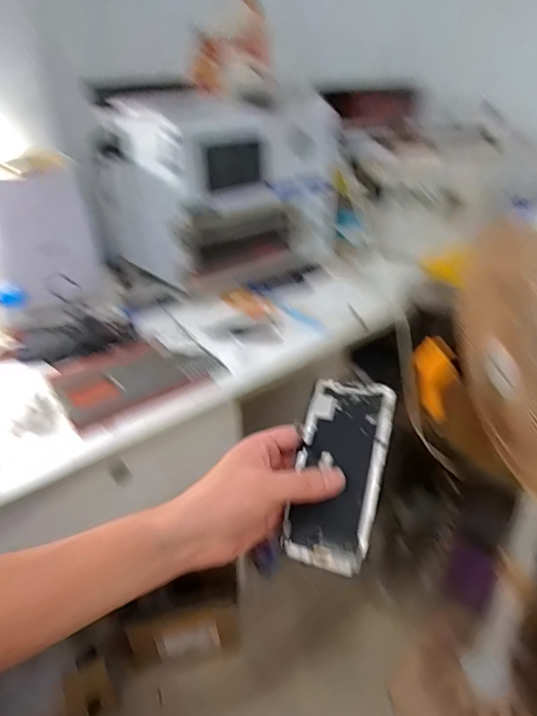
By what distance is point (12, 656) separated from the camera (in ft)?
1.141

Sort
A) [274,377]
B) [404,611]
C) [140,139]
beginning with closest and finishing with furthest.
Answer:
[274,377], [140,139], [404,611]

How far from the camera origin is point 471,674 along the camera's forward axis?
0.918m

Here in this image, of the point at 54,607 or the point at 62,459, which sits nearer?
the point at 54,607

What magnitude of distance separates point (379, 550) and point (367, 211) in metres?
0.804

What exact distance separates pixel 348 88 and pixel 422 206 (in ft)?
1.042

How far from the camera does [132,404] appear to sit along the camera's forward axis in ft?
2.125

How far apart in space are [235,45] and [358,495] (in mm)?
916

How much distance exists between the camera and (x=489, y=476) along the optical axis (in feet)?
2.712

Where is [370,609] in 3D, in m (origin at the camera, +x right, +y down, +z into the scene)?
(0.233, 0.576, 1.106)

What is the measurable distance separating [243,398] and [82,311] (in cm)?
39.2

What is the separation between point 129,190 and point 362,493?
0.802 meters

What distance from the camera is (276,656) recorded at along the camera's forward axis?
1.100 m

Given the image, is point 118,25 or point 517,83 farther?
point 517,83

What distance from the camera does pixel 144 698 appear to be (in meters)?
1.035

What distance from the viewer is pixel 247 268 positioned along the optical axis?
3.186ft

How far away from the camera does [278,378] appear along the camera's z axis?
70.4cm

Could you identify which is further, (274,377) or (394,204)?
(394,204)

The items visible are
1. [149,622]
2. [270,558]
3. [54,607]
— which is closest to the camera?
[54,607]

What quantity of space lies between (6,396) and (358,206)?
757 mm

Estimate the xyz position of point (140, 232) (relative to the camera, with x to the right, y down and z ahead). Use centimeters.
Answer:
(-26.6, -26.2, 100.9)

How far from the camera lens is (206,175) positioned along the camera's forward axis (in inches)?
33.82

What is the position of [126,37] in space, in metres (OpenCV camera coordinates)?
(-0.261, -0.588, 0.887)
